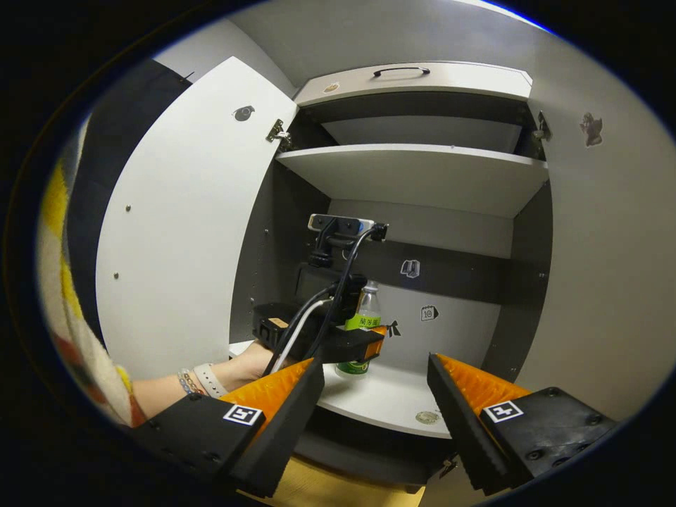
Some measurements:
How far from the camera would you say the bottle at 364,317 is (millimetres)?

approx. 374 mm

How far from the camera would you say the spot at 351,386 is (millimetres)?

approx. 333 mm

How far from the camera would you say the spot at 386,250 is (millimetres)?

approx. 524 mm

